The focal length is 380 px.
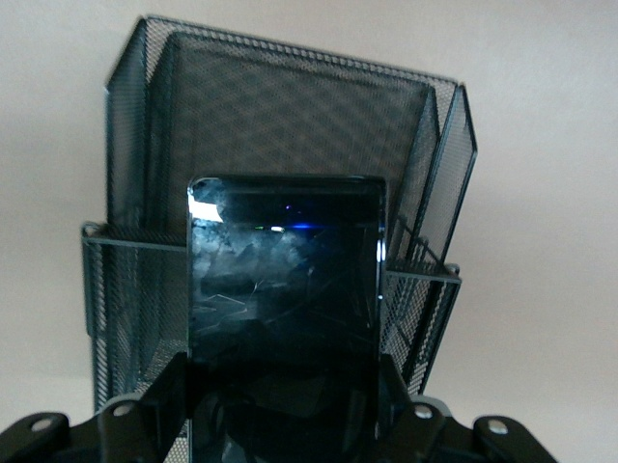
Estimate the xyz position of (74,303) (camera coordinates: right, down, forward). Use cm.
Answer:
(-25.6, 7.6, 40.1)

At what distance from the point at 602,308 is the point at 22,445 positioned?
0.585 meters

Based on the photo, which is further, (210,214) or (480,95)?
(480,95)

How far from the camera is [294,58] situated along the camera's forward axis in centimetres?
33.6

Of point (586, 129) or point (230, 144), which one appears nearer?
point (230, 144)

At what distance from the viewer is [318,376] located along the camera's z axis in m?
0.145

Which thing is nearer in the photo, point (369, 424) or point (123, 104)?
point (369, 424)

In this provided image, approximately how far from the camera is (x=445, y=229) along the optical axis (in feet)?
0.936

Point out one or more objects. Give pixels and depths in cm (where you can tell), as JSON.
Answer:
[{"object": "mesh basket", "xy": [290, 116]}, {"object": "long black phone", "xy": [285, 309], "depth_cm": 14.3}]

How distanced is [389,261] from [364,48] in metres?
0.204

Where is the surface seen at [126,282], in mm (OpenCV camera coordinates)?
(-142, 38, 286)

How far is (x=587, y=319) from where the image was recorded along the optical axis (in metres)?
0.477

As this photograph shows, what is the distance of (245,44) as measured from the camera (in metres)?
0.325

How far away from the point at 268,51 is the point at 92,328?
0.871ft

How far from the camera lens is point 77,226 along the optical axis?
372mm

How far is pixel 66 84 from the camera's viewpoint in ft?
1.074

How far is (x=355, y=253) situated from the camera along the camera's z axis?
5.48 inches

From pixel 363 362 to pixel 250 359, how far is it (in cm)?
4.4
